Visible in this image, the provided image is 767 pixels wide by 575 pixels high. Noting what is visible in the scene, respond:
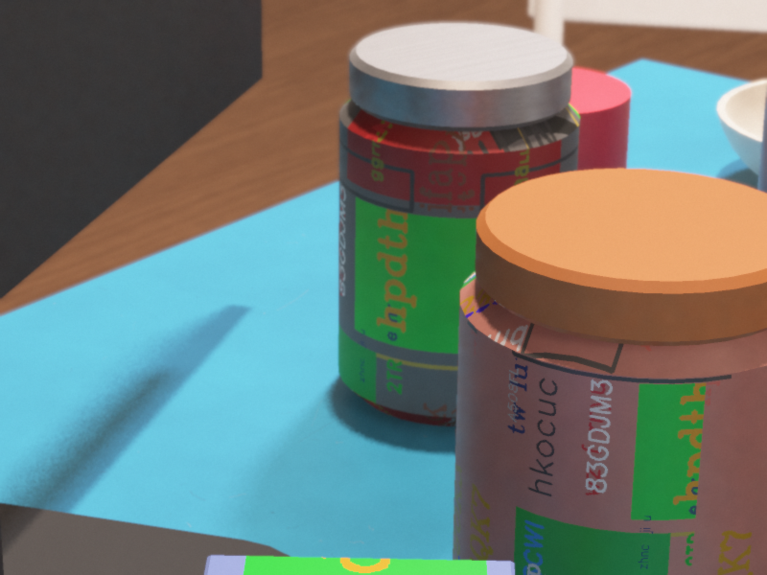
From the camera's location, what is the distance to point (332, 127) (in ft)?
11.288

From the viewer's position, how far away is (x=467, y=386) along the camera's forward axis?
18.88 inches

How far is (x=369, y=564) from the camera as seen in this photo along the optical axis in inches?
16.46

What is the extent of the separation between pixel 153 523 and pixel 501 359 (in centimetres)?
15.6

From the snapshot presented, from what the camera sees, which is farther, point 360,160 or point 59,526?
point 360,160

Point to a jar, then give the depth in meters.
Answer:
(429, 190), 0.604 meters

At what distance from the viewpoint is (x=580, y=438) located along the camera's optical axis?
17.92 inches

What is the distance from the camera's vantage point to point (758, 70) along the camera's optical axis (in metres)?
3.778

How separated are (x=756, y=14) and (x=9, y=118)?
1604 mm

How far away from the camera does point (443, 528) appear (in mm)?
580

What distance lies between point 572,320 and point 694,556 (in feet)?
0.199

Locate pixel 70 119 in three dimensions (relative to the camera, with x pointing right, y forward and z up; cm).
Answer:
(-8.2, 54.9, 4.4)

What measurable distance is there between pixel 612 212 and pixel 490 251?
0.034 metres

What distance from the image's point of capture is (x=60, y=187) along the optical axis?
548 millimetres

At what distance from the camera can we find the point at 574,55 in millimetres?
3855

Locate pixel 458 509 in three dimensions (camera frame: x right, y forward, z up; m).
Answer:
(0.018, 0.496, -0.052)

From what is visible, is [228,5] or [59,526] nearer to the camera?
[59,526]

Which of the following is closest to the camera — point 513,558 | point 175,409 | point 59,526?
point 513,558
